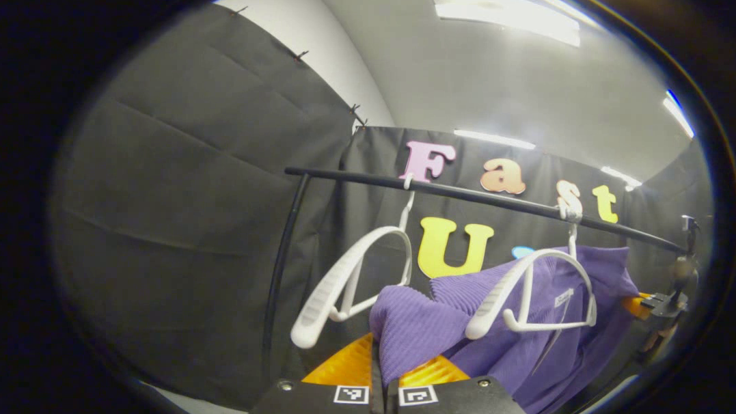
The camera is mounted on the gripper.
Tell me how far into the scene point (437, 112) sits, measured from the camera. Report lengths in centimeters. About 254.3 cm from the camera.
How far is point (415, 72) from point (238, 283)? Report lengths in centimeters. I'd say 259.6 cm.
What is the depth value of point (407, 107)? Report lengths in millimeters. It's about 2594 mm away.
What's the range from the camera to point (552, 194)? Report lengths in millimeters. Approximately 859 mm.
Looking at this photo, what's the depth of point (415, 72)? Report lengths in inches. Around 76.5 in.
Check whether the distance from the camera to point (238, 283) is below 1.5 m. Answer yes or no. yes
